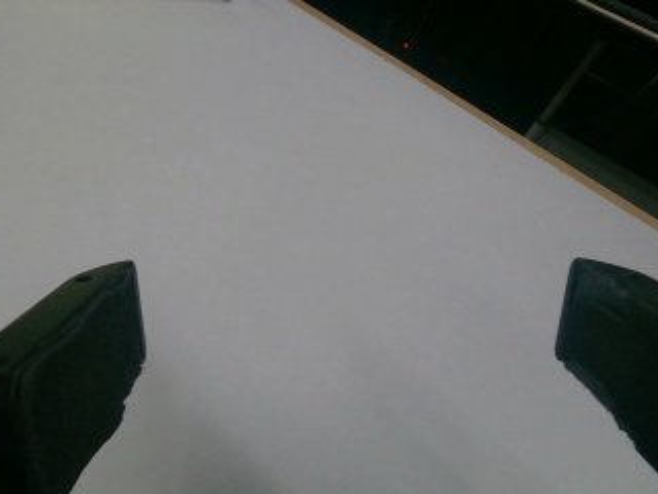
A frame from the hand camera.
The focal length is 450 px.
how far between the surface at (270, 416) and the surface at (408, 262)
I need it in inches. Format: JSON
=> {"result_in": 4.4}
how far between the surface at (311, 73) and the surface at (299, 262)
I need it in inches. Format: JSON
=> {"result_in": 8.9}
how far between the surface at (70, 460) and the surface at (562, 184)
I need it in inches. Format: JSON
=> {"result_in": 15.9}
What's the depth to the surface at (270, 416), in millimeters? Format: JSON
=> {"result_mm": 138}
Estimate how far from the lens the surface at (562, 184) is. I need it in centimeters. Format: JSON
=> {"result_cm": 38.1}
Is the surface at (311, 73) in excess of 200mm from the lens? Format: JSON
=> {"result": true}
